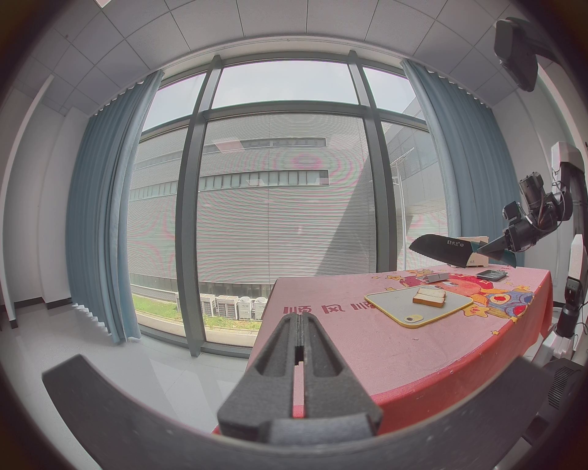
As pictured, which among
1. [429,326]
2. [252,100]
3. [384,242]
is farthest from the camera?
[252,100]

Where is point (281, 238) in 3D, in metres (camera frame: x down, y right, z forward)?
(0.032, -0.089, 1.132)

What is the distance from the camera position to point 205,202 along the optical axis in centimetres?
113.3

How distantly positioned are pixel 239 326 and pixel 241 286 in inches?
14.14

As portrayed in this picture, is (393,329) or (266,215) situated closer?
(393,329)

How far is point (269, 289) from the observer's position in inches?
44.42

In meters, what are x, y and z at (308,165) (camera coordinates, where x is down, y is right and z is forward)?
(-0.518, 0.107, 1.134)

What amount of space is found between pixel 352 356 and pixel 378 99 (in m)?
1.912

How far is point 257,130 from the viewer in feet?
3.714

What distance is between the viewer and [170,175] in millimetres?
1093

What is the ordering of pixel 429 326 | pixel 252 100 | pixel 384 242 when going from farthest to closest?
pixel 252 100, pixel 384 242, pixel 429 326

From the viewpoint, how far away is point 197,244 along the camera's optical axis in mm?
1132

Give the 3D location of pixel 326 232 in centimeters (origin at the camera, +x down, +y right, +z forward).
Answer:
(-1.4, 23.0, 113.4)

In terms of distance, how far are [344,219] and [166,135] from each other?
175.6cm

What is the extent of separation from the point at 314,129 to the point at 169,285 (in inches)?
68.82

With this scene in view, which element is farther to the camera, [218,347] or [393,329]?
[218,347]

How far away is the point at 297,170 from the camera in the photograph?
1133 millimetres

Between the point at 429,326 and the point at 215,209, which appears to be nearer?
the point at 429,326

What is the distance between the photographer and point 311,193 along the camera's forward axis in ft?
3.718

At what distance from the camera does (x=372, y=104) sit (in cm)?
101.7

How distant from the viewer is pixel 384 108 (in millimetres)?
1138

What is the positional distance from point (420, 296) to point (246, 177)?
1203 mm

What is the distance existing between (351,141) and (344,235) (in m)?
0.765
